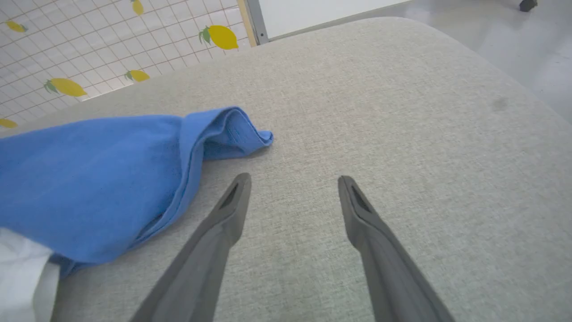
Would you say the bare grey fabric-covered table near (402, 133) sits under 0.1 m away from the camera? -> no
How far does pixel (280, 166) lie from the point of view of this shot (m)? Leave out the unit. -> 0.189
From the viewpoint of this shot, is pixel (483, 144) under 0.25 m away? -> yes
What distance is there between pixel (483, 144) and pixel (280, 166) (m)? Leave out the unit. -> 0.172
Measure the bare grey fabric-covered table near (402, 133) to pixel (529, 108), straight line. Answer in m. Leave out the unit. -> 0.134
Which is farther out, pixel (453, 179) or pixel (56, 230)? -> pixel (453, 179)
